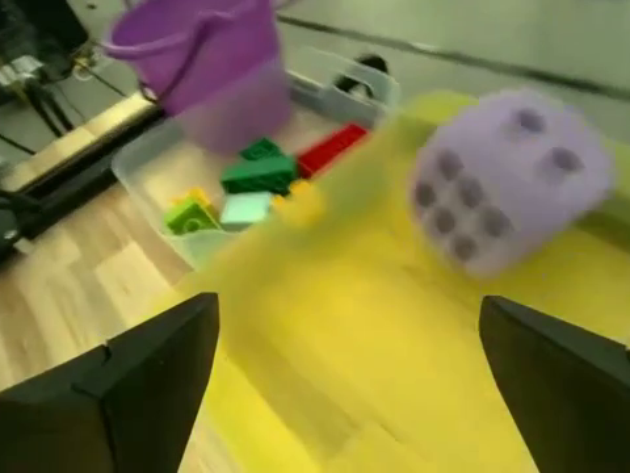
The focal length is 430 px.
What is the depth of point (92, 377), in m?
0.063
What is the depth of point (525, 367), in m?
0.087
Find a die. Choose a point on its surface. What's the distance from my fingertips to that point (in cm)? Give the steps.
Where the fingertips would meet: pixel (353, 310), depth ≈ 10.9 cm
Die: pixel (513, 170), depth ≈ 20.4 cm
Ahead = object depth − fingertip depth = 20.4 − 10.9 = 9.5 cm
Right of the fingertips ≈ 8.6 cm
Down from the fingertips ≈ -5.1 cm
Straight-line distance = √(ahead² + right² + down²) = √(9.5² + 8.6² + (-5.1)²) = 13.8 cm
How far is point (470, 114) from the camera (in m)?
0.224
